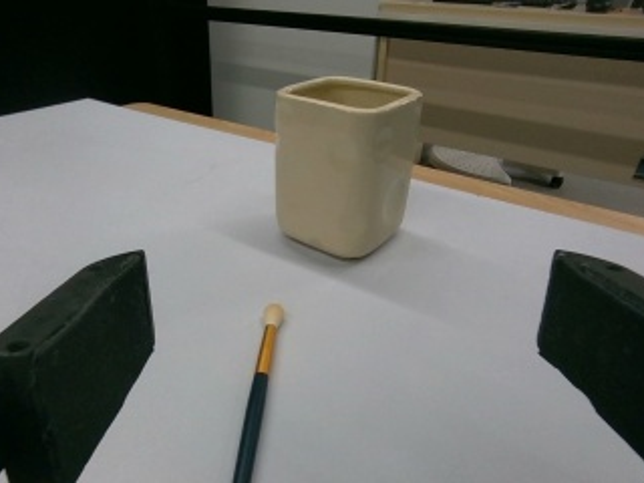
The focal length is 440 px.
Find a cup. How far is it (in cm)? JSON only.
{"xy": [345, 168], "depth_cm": 26.7}
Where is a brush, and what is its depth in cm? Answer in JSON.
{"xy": [254, 401], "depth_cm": 19.8}
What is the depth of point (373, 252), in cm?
31.9
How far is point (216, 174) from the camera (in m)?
0.439
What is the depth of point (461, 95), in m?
1.365
